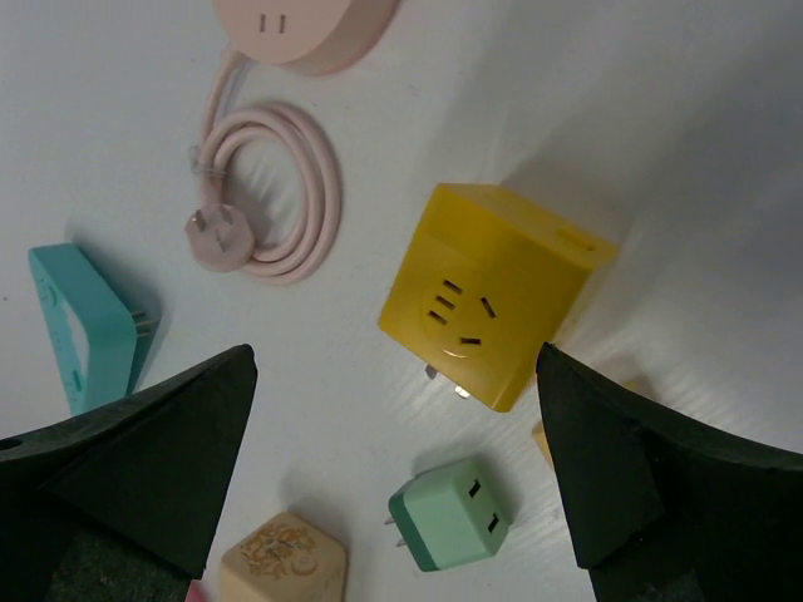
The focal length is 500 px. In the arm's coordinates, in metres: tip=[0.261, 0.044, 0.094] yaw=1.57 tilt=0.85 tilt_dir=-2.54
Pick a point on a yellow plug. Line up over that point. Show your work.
Yellow plug: at (494, 272)
Spot straight below the gripper: (439, 337)
Error right in the image ≈ 0.020 m
Error up in the image ≈ 0.024 m
Image right, in the arm's axes = (cos(yaw), sin(yaw)) = (cos(1.57), sin(1.57)) = (0.001, 1.000)
Image up, in the arm's axes = (-sin(yaw), cos(yaw)) = (-1.000, 0.001)
Move = error right · image right + error up · image up = 0.020 · (0.001, 1.000) + 0.024 · (-1.000, 0.001) = (-0.024, 0.020) m
Target = tip + move = (0.261, 0.044) + (-0.024, 0.020) = (0.237, 0.064) m
Length of the move = √((-0.024)² + 0.020²) = 0.031 m
Lined up before moving (within 0.02 m)? 0.031 ≥ 0.02, so no
